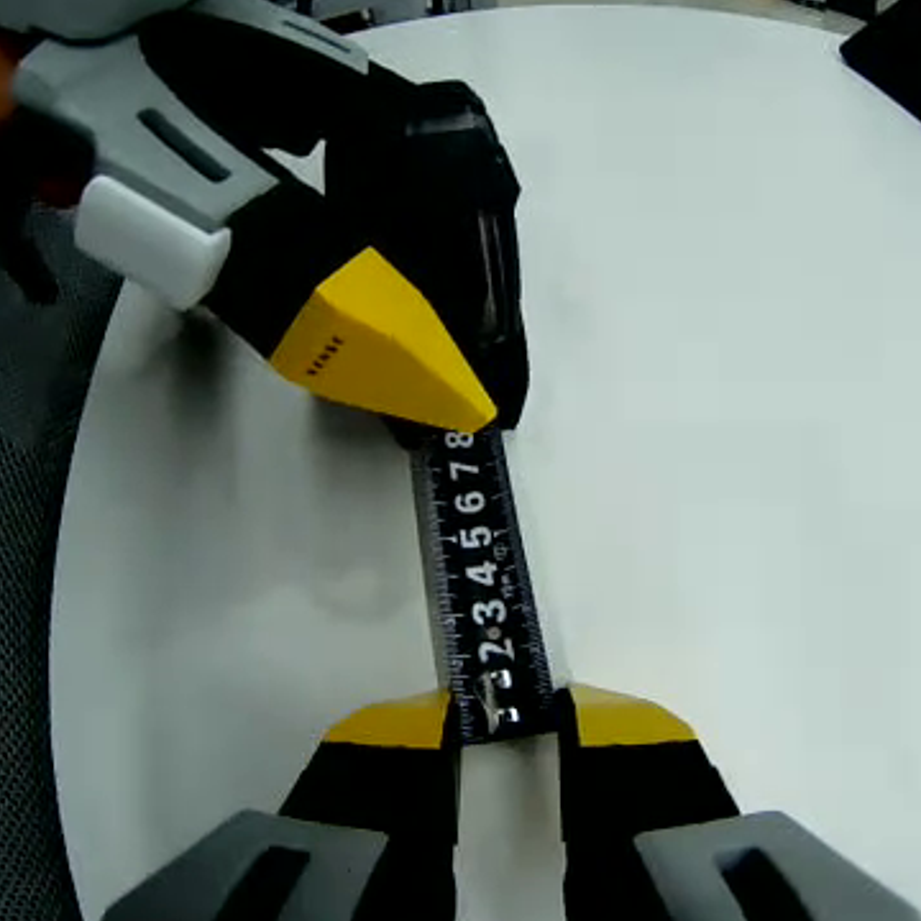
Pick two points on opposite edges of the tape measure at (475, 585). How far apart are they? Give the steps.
Physical size ≈ 2.4 cm
Opposite edges: (429, 595), (527, 575)
Size in pixels = √((527 - 429)² + (595 - 575)²) = 100 px
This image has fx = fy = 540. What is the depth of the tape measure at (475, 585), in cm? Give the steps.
Depth = focal length · physical size / size in pixels = 540 · 2.4 / 100 = 13.0 cm
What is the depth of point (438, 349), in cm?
11.1
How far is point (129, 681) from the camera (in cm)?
12.6
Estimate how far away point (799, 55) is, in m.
0.34
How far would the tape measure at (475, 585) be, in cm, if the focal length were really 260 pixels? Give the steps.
Depth = focal length · physical size / size in pixels = 260 · 2.4 / 100 = 6.2 cm
